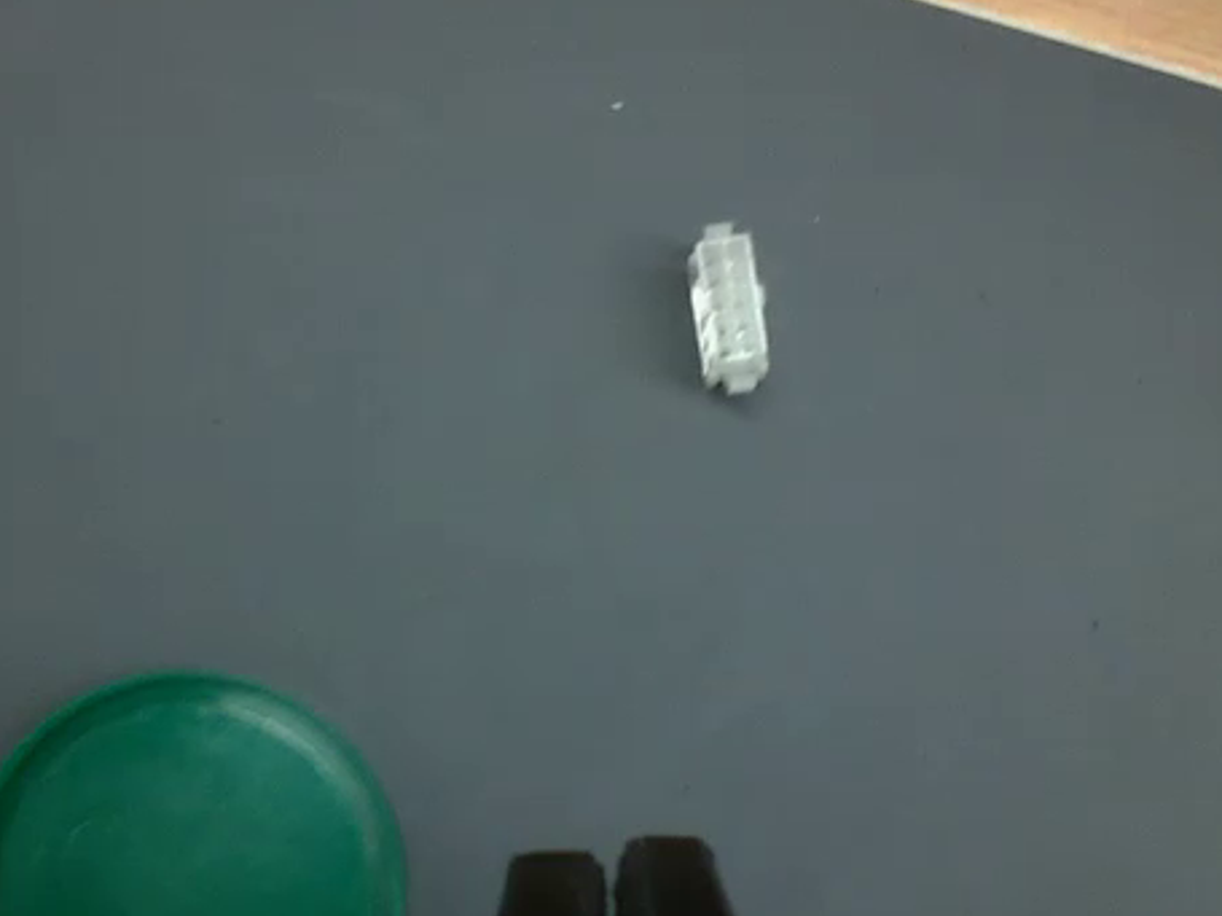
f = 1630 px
Input: Quick question, how long is the white terminal seen at (729, 296)?
Output: 3.3 cm.
